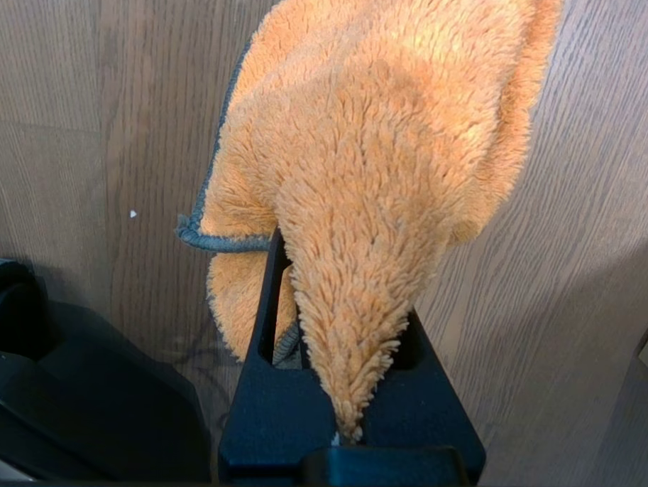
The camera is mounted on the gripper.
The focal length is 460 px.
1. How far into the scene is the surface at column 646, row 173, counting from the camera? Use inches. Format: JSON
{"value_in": 18.6}
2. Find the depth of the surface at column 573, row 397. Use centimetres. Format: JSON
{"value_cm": 59.1}
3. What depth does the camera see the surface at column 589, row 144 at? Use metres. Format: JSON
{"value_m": 0.457}
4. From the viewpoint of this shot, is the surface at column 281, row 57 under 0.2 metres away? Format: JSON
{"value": true}
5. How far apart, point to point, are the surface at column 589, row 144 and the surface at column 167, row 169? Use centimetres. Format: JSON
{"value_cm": 41.6}
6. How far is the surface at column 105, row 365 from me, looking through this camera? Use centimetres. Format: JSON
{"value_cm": 46.1}
